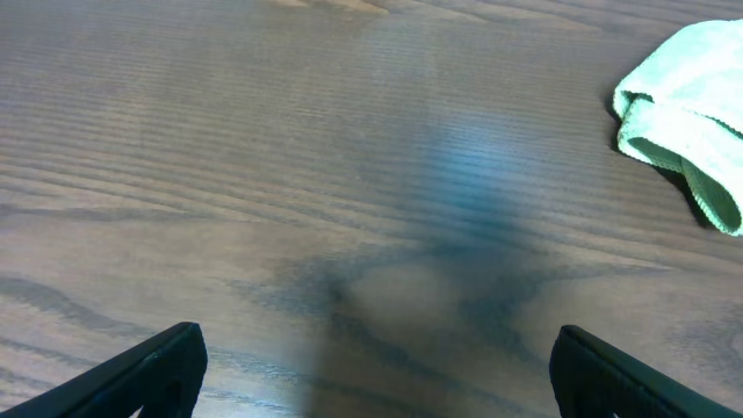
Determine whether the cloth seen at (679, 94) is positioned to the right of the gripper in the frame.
yes

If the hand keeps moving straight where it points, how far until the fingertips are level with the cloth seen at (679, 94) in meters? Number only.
0.166

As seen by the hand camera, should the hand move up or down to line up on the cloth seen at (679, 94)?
up

